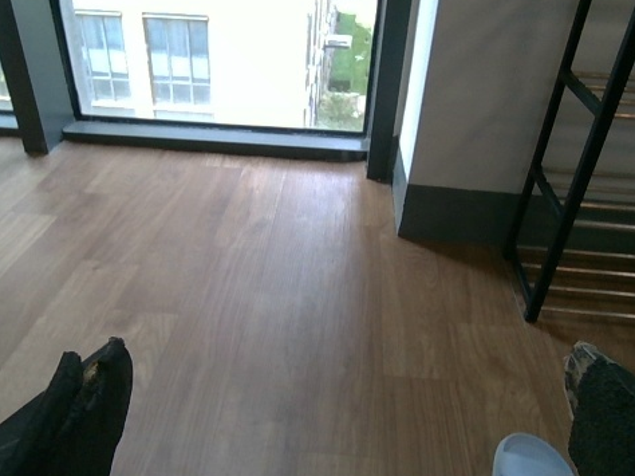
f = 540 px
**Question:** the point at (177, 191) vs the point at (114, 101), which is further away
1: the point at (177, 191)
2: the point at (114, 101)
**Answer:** 2

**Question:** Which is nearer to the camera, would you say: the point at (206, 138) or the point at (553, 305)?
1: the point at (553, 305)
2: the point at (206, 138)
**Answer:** 1

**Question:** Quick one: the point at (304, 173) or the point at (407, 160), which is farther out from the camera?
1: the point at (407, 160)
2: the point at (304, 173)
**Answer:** 2

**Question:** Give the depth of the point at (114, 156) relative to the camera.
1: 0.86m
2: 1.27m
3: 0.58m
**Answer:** 2

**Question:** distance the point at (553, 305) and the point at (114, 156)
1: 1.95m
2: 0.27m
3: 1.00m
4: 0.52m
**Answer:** 3

